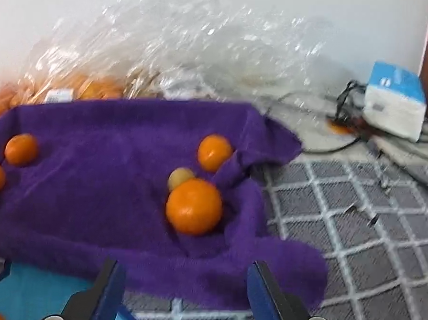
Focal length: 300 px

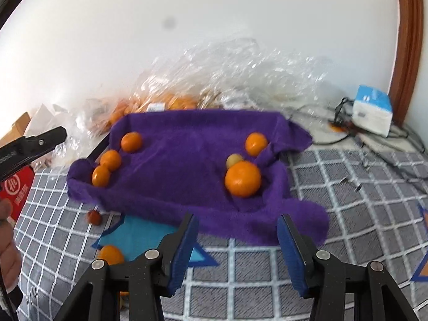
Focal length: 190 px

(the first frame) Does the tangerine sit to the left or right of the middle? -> left
